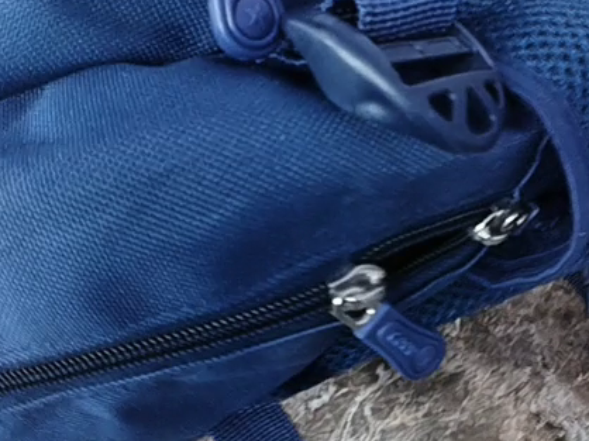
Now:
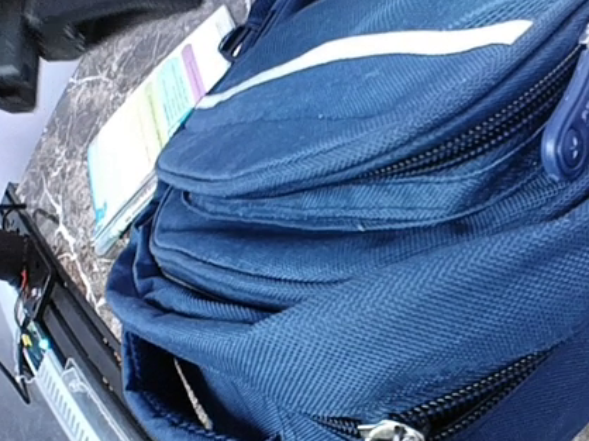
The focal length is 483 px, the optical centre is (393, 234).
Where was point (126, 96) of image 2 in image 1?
hidden
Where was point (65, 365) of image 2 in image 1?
out of view
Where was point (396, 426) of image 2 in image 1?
out of view
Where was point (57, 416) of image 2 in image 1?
out of view
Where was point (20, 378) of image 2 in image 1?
out of view
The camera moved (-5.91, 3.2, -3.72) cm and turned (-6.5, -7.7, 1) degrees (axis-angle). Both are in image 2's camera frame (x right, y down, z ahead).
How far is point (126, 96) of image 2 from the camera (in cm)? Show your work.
Match in image 1: hidden, so can't triangulate
Estimated depth: about 48.1 cm
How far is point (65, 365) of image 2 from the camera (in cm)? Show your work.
Match in image 1: out of view, so can't triangulate
Estimated depth: about 40.1 cm
